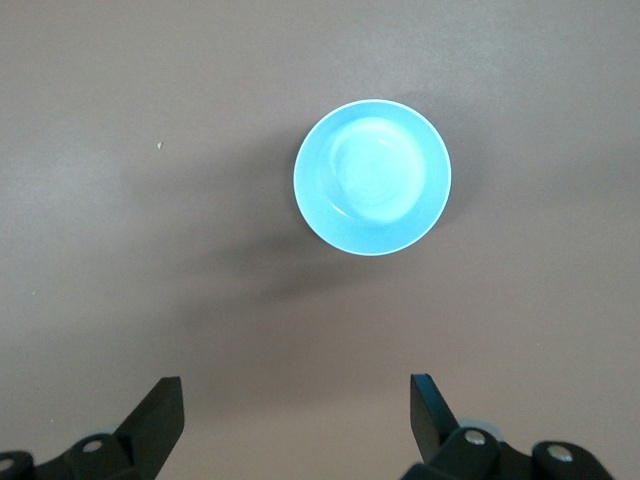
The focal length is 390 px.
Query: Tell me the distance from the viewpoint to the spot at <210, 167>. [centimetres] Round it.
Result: 35 cm
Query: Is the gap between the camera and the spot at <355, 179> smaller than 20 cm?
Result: nope
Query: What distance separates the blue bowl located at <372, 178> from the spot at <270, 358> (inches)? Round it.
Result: 8 in
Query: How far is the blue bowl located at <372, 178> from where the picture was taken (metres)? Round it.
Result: 0.34 m
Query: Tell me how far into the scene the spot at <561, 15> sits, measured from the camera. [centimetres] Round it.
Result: 29 cm
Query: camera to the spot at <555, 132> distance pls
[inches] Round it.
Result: 12 in
